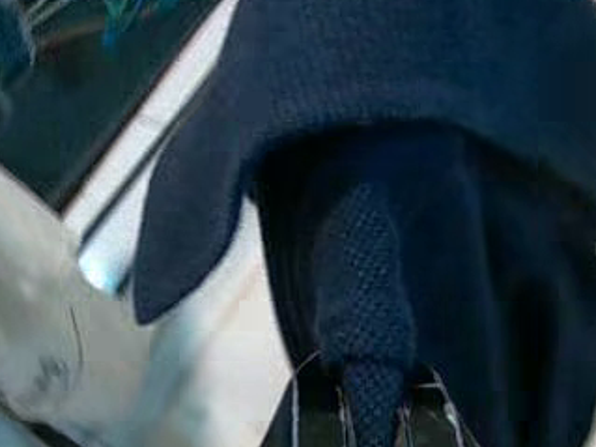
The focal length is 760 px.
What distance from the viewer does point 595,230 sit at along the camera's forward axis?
0.155 m

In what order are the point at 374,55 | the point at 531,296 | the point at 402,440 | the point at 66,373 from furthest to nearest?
the point at 66,373, the point at 531,296, the point at 374,55, the point at 402,440

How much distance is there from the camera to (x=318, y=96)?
0.342 ft

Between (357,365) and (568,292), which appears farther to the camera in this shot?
(568,292)

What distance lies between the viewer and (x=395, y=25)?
107 millimetres

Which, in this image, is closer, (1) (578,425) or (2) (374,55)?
(2) (374,55)

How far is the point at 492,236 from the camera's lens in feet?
0.437

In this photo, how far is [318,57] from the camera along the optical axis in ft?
0.349

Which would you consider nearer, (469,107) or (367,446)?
(367,446)

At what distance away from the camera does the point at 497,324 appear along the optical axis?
0.136 meters

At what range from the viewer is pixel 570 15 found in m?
0.130

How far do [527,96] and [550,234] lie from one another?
3.3cm

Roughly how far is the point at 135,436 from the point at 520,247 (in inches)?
42.60

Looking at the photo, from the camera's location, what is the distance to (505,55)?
0.396ft

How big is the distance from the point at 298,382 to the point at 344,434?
1.2 centimetres

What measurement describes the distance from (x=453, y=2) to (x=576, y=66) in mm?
36

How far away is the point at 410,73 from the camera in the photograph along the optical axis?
106 millimetres

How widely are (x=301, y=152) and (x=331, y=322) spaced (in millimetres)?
29

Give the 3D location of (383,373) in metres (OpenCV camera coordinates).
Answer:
(0.010, 0.018, 0.088)

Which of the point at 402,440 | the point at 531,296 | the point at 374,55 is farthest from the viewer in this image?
the point at 531,296

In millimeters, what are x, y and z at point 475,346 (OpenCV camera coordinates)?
(29, 20, 123)

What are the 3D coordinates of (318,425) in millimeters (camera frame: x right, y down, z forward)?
(2, 22, 82)
